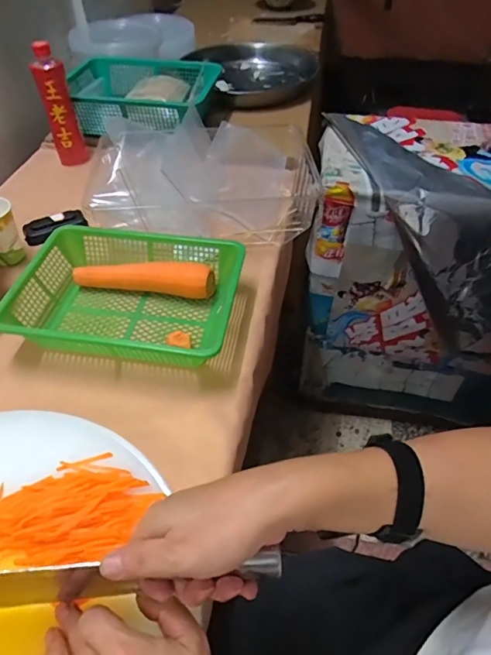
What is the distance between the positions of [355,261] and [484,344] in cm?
36.8

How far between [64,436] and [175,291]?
0.272 m

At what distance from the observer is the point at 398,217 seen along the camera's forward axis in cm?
85.9

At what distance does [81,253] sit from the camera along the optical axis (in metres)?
0.722

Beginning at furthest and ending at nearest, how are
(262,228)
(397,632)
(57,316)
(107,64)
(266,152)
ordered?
1. (107,64)
2. (266,152)
3. (262,228)
4. (57,316)
5. (397,632)

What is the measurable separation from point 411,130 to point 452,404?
72.2 centimetres

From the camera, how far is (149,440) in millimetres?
552

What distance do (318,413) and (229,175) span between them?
30.45 inches

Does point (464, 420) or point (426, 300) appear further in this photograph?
point (464, 420)

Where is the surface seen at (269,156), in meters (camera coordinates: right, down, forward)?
(0.048, -0.339, 0.898)

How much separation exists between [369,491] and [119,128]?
730mm

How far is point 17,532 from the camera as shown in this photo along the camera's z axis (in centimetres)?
41.5

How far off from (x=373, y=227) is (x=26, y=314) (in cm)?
62.2

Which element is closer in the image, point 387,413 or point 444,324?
point 444,324

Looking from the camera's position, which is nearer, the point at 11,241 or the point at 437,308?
the point at 11,241

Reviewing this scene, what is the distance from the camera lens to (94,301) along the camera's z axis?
2.297ft

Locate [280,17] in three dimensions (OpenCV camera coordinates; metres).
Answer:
(0.122, -1.077, 1.576)

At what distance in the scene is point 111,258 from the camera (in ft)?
2.385

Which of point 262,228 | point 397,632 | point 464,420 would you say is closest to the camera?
point 397,632

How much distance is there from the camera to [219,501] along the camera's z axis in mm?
305

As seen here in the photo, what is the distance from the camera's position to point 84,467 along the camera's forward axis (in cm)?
46.8

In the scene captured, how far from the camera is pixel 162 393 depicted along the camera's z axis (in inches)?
23.27

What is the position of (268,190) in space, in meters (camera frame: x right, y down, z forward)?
(0.045, -0.270, 0.890)
